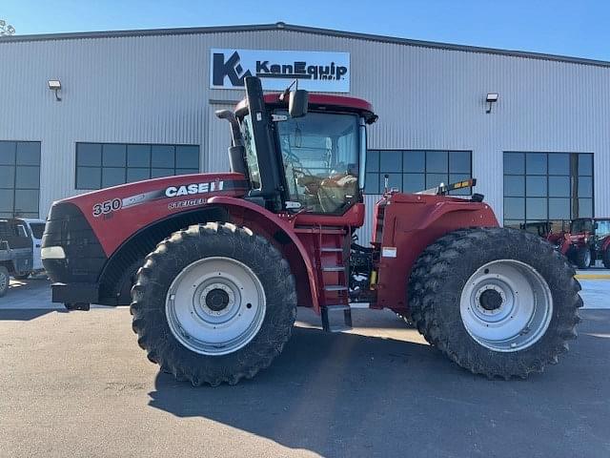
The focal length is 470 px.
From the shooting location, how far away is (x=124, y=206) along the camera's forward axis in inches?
198

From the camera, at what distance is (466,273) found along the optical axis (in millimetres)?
4848

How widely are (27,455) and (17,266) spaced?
10.3m

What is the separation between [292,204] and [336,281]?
3.24 ft

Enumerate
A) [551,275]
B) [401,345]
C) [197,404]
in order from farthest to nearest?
[401,345] → [551,275] → [197,404]

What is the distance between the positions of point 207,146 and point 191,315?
14889mm

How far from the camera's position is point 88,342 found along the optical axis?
6301 mm

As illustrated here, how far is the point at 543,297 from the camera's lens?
5.03 m

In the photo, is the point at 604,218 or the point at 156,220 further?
the point at 604,218

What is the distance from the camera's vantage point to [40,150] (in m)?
18.9

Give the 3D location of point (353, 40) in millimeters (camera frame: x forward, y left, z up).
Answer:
(19062, -1958, 7657)

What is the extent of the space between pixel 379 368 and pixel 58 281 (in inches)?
141

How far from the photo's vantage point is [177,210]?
16.6 feet

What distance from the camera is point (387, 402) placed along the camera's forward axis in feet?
13.7

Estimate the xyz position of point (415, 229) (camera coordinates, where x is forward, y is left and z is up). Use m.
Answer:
(5.34, -1.26, -0.01)

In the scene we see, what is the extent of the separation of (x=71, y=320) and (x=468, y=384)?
21.3 ft

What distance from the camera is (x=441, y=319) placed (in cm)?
475

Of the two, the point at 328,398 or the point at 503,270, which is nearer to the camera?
the point at 328,398

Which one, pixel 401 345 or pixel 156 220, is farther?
pixel 401 345

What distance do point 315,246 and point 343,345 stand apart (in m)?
1.59

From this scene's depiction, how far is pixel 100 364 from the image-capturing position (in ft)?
17.2

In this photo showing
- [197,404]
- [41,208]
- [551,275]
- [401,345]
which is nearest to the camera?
[197,404]

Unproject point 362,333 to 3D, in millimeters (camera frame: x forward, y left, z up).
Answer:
(6848, -843, -1525)
